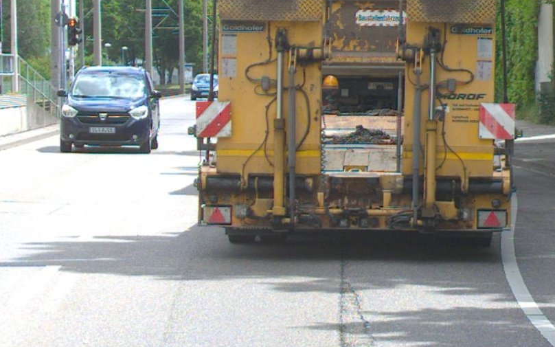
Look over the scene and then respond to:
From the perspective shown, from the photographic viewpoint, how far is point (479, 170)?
60.4 feet

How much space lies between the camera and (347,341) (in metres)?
13.5

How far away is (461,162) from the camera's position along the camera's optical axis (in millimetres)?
18476

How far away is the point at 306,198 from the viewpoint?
18462 millimetres

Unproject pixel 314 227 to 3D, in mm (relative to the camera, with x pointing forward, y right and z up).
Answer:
(18488, 290, -418)

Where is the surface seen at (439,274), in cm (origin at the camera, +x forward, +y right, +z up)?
(1788, 123, -76)

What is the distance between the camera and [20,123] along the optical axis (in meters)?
49.3

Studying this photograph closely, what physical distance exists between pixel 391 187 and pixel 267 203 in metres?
0.99

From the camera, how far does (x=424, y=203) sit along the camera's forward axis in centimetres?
1855

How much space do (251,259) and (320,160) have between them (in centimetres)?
111

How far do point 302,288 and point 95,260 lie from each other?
2684 millimetres

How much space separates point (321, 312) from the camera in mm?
14994

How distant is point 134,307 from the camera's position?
596 inches

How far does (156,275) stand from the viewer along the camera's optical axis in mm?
17570

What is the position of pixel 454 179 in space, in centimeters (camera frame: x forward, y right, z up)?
(1829, 138, -5)
